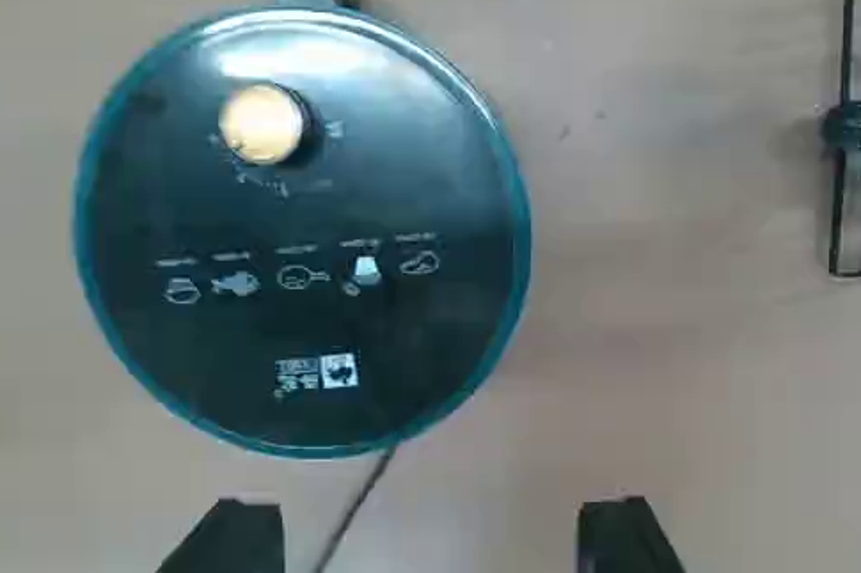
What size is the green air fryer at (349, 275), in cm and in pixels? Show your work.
Real span ≈ 20.9 cm
Edge pixels: (132, 68), (472, 392)
Span in the image = √((472 - 132)² + (392 - 68)²) = 470 px
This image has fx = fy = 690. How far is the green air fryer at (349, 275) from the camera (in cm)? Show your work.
Depth = focal length × real span / span in the image = 690 × 20.9 / 470 = 30.7 cm
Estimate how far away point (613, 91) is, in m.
0.539
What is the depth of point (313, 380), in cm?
32.4
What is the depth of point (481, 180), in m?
0.303
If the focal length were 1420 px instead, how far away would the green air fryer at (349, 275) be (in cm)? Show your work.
Depth = focal length × real span / span in the image = 1420 × 20.9 / 470 = 63.1 cm
